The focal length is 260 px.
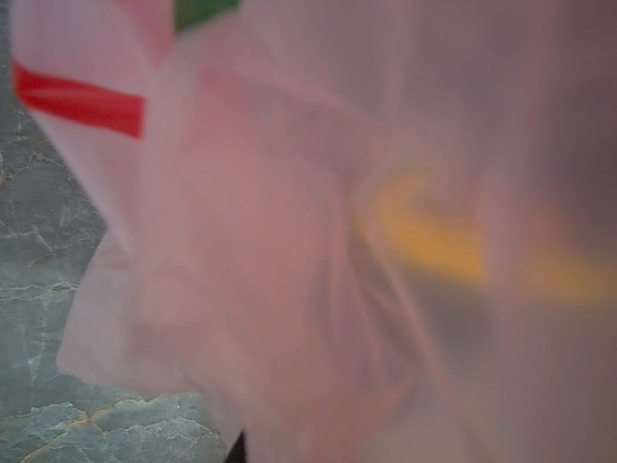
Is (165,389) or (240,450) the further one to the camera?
(165,389)

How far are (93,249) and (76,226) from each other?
0.048 feet

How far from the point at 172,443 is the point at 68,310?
0.307 feet

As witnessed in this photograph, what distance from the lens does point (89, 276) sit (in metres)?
0.137

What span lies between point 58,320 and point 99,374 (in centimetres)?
3.6

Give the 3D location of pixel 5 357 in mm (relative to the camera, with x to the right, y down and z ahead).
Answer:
(-159, 62, 126)

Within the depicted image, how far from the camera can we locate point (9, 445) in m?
0.127

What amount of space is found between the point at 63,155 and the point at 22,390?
0.119 m

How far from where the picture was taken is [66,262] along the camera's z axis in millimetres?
132

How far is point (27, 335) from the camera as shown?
0.421 ft

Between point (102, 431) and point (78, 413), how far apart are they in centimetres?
1.6

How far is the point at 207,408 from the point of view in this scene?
0.158m

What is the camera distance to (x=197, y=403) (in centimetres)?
15.6

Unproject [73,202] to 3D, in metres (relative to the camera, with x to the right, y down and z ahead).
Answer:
(-0.130, -0.015, 0.133)

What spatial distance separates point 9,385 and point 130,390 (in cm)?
5.8

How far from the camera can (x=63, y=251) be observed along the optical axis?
132 millimetres

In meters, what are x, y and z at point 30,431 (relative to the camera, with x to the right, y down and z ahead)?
(-0.148, 0.100, 0.130)

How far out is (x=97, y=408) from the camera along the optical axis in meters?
0.139

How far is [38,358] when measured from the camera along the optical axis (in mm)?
130

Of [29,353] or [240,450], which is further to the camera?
[29,353]

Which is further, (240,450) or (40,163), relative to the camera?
(40,163)
